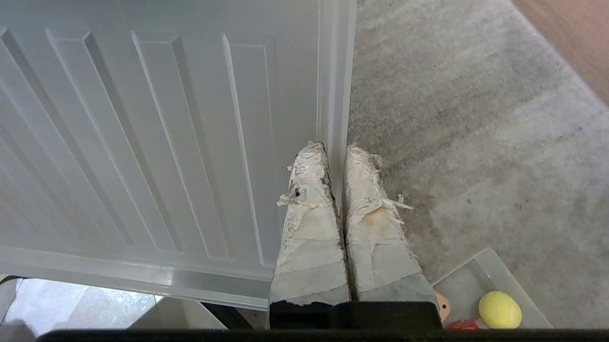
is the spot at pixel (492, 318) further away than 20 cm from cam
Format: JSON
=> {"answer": true}
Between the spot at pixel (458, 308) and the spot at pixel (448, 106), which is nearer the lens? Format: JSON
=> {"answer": "spot at pixel (458, 308)"}
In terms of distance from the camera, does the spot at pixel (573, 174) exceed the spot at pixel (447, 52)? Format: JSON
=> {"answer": false}
